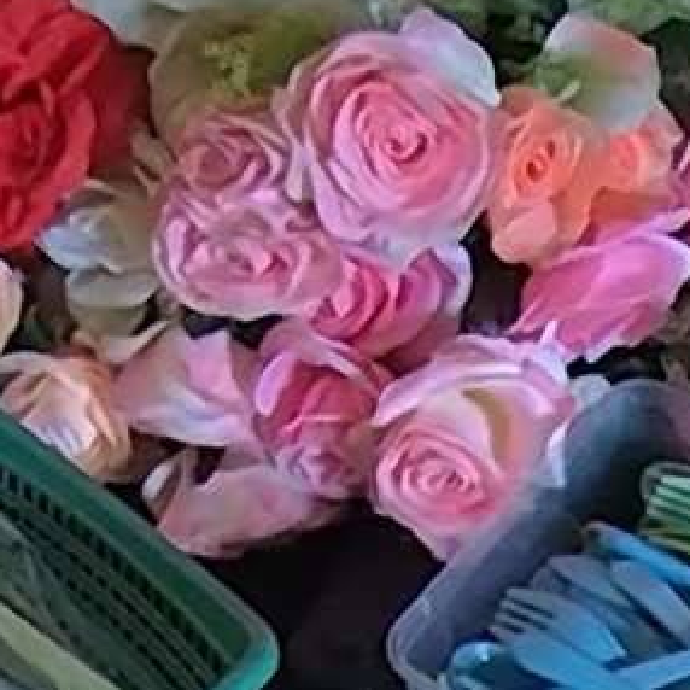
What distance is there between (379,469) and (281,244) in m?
0.095

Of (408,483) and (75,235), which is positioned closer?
(408,483)

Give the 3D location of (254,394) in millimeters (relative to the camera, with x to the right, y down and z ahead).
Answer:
(-37, 20, 600)

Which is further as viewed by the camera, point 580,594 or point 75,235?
point 75,235

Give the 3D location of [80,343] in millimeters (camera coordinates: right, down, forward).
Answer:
(-118, 0, 652)

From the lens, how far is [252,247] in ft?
1.849

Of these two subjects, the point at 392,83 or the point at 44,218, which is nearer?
the point at 392,83

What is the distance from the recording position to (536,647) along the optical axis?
1.730 ft

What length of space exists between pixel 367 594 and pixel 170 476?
104 millimetres

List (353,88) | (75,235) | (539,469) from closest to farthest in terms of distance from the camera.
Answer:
(353,88)
(539,469)
(75,235)

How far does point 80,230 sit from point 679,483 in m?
0.279

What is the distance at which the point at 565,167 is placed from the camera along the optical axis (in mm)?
568

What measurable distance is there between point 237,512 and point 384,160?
173mm

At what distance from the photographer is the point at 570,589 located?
56.3 cm

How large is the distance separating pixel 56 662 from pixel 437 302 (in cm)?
21.1

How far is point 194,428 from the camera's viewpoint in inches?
23.64

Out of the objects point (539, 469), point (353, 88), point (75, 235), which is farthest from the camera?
point (75, 235)

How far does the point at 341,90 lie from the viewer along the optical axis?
522 millimetres

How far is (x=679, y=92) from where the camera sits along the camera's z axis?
612 mm

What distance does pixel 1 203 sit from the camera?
2.114 ft

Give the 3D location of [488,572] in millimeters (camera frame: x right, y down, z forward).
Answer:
(57, 91, 579)

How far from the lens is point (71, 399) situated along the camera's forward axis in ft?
2.104

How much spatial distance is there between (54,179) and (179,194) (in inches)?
3.45
